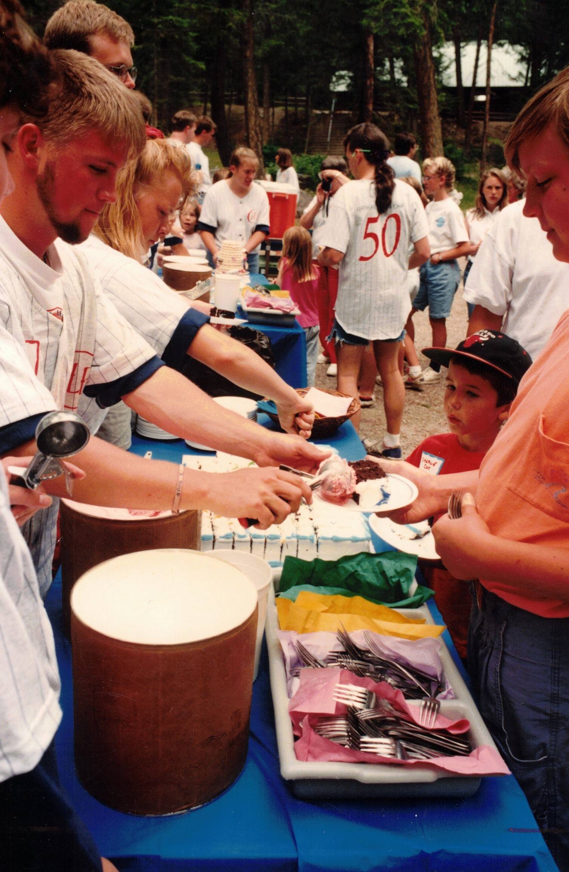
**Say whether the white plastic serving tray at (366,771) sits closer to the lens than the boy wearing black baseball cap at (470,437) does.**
Yes.

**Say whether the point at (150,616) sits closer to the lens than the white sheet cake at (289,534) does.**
Yes.

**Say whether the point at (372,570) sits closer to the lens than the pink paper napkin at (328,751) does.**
No.

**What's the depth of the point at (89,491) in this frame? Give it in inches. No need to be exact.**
It's roughly 59 in from the lens.

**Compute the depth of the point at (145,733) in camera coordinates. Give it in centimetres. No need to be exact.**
124 cm, roughly.

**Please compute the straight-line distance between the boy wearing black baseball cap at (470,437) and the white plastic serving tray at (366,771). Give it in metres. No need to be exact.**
Straight line: 1.19 m.

